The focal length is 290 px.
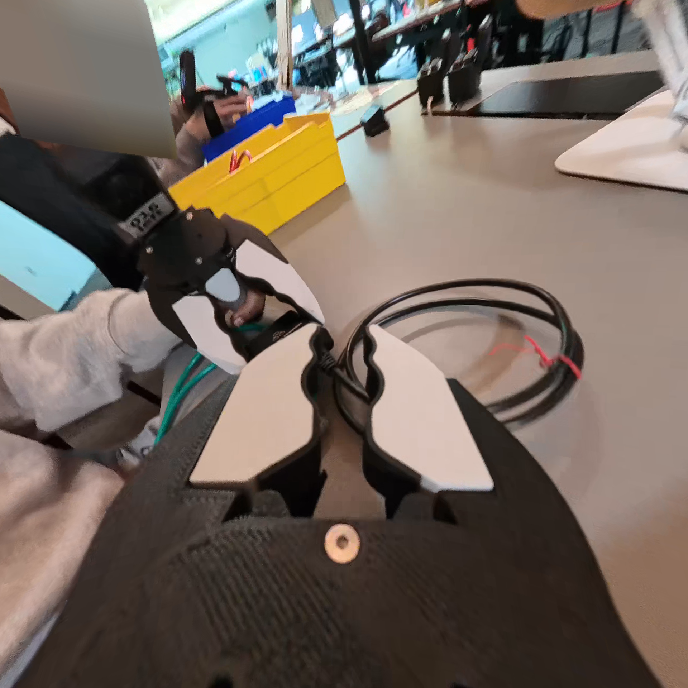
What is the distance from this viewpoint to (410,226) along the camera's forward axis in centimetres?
34.1

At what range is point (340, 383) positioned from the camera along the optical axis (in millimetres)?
222

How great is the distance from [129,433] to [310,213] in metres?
1.586

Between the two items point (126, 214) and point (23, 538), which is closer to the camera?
point (126, 214)

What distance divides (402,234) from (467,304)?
150mm

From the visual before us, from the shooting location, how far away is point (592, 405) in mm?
157

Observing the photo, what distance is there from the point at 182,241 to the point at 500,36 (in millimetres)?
2415

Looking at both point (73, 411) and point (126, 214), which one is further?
point (73, 411)

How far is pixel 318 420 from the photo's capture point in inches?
3.11

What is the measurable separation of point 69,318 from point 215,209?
23.1 cm

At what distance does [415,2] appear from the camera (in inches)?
82.34

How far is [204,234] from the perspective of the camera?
0.232m

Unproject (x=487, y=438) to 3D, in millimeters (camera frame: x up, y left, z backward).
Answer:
(-25, -38, -75)

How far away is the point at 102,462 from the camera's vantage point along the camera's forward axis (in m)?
0.376

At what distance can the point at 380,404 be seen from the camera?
8.5 centimetres

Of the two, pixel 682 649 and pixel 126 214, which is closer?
pixel 682 649

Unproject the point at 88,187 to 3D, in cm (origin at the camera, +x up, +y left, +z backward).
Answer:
(8.5, 13.9, -15.8)

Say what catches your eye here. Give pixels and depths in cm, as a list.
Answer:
- yellow plastic bin (275,178): 44.2 cm
